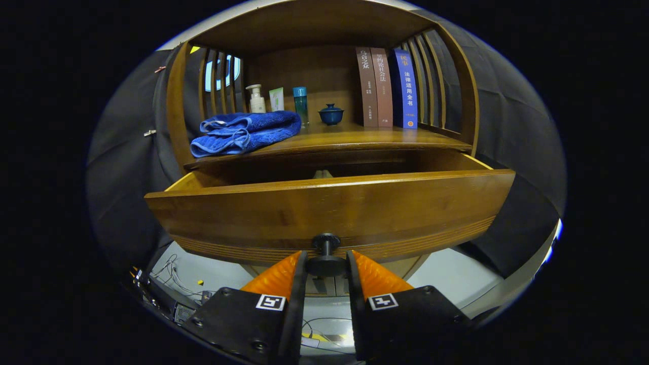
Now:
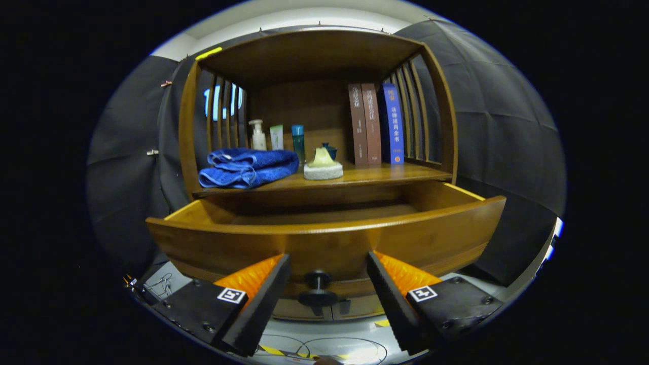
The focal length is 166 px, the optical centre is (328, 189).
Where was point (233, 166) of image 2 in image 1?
[227, 130]
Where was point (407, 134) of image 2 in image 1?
[421, 100]
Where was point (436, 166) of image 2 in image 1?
[453, 134]
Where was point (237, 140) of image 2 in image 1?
[233, 108]
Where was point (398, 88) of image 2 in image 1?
[411, 56]
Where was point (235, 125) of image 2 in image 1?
[231, 94]
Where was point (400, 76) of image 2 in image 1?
[413, 45]
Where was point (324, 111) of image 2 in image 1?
[329, 73]
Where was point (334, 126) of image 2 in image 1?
[340, 88]
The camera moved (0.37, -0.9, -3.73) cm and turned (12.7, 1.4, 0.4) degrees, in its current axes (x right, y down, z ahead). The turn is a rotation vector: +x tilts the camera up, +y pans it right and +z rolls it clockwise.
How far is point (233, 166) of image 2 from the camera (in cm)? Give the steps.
Same point in image 1: (227, 130)
Lens distortion: too large to triangulate
Depth by eye ≈ 28.1 cm
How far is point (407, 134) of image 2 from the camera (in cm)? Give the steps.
Same point in image 1: (421, 100)
Lens distortion: too large to triangulate
Depth by eye ≈ 42.5 cm
